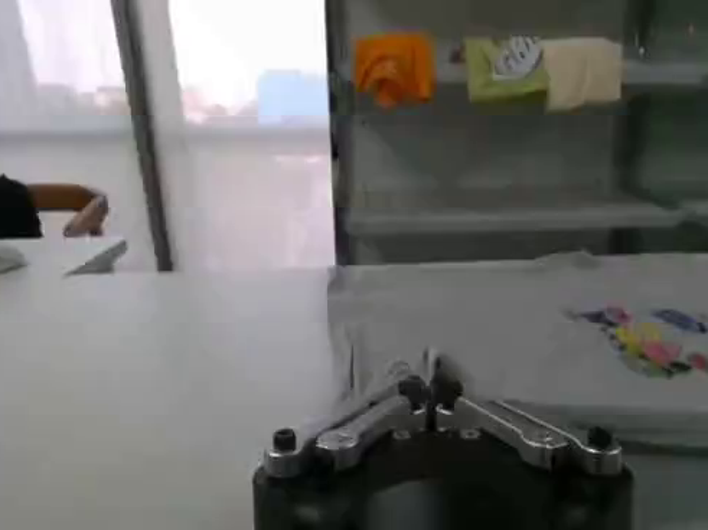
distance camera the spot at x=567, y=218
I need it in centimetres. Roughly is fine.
118 centimetres
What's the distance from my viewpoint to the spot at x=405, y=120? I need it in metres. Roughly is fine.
1.48 metres
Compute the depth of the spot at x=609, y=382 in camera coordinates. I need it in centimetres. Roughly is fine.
37 centimetres
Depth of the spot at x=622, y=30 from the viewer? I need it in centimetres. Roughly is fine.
142 centimetres
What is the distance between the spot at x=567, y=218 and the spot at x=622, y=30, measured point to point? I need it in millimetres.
716 millimetres
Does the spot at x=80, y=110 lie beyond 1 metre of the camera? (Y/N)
Y
